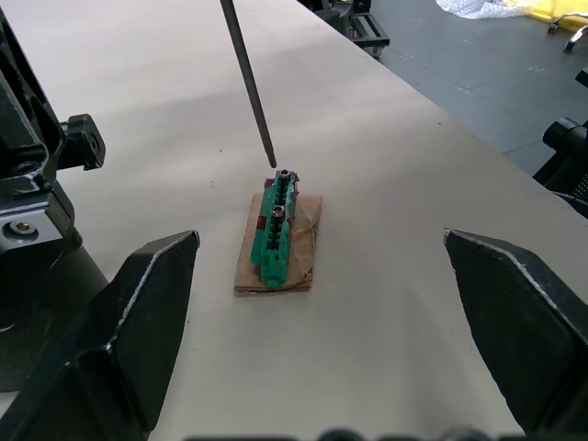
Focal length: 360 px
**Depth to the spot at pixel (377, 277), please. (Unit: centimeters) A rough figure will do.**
13 centimeters

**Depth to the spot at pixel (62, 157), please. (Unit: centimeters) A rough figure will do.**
8 centimeters

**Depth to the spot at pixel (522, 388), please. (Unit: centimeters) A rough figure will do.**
7 centimeters

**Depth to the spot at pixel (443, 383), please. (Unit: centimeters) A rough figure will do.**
10 centimeters

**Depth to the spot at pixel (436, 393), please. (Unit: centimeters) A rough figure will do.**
10 centimeters

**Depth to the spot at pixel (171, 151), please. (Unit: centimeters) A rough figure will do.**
19 centimeters

